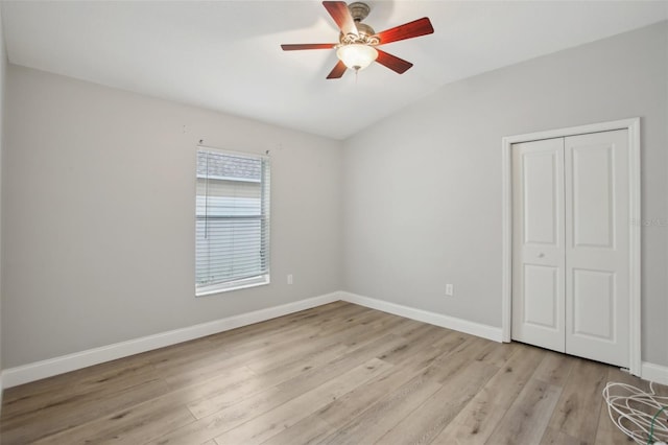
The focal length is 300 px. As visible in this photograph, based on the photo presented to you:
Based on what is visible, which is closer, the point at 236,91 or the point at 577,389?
the point at 577,389

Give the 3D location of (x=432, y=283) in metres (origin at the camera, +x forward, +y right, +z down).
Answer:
(3.73, 1.21, 0.75)

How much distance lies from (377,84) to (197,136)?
204 centimetres

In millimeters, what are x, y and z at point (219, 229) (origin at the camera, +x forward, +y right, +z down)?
(3496, -1316, 78)

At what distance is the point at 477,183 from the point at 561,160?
759 mm

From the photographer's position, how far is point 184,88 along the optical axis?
293 centimetres

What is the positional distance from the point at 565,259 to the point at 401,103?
2.52 m

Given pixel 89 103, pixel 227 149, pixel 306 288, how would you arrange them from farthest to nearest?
pixel 306 288 > pixel 227 149 > pixel 89 103

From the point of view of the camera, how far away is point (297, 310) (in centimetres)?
417

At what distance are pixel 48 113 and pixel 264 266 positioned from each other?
8.20 feet

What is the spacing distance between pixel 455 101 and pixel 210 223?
3.14 metres

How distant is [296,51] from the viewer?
8.80 ft

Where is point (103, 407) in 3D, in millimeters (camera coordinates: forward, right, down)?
(2080, -1577, 1270)

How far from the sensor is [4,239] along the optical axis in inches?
90.4

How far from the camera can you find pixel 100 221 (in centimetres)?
271

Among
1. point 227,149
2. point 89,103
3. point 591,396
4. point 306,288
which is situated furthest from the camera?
point 306,288

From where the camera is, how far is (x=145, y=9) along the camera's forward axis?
2.05m

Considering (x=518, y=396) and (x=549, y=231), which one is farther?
(x=549, y=231)

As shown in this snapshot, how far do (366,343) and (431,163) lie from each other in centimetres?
224

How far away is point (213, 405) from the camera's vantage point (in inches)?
82.4

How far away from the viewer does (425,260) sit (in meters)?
3.81

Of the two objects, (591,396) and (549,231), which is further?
(549,231)

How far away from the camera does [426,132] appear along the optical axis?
3783mm
